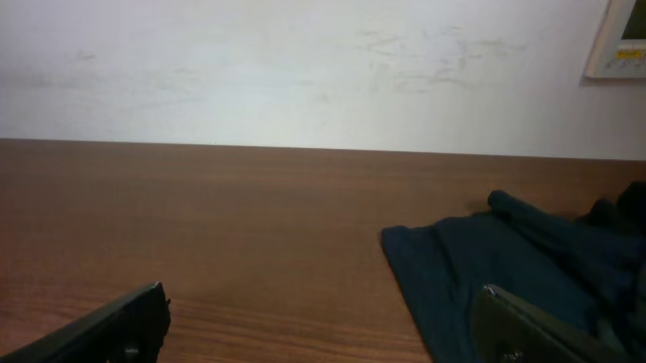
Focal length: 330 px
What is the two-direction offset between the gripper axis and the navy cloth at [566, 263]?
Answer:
right by 249 millimeters, down by 143 millimeters
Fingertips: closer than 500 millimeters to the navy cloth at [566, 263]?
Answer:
yes
